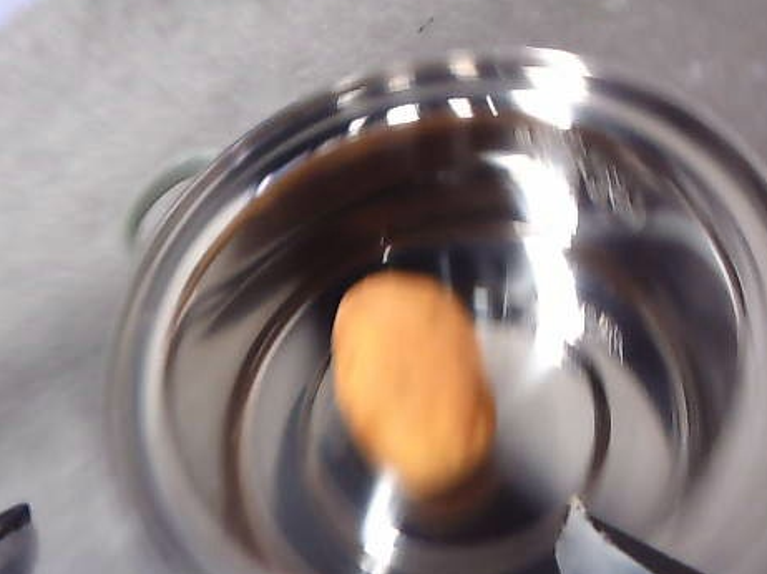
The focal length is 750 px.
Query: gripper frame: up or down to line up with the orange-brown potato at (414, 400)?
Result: down
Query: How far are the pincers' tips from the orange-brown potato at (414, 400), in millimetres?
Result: 147 millimetres
